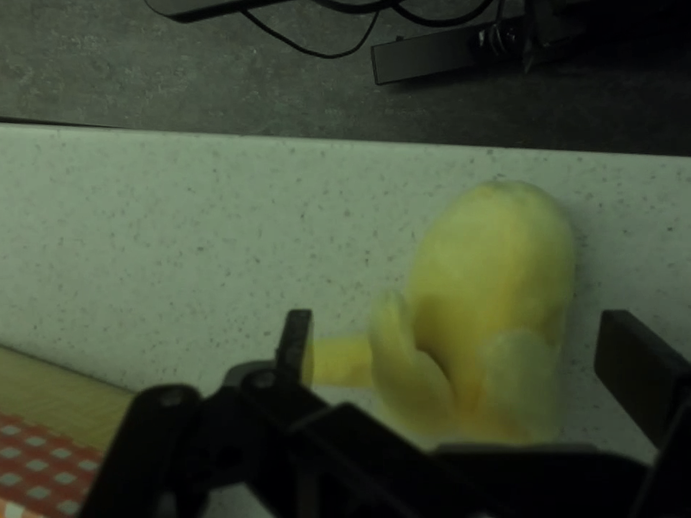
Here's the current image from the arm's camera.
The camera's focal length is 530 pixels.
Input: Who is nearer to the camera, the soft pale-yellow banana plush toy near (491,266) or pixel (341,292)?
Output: the soft pale-yellow banana plush toy near (491,266)
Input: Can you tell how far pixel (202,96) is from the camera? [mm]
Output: about 1289 millimetres
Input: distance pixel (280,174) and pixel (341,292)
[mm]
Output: about 56 millimetres
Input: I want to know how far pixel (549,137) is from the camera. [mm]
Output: about 1059 millimetres
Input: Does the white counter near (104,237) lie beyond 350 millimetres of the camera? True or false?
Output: false
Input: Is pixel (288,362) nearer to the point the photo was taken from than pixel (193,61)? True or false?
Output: true
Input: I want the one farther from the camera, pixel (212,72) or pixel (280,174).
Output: pixel (212,72)
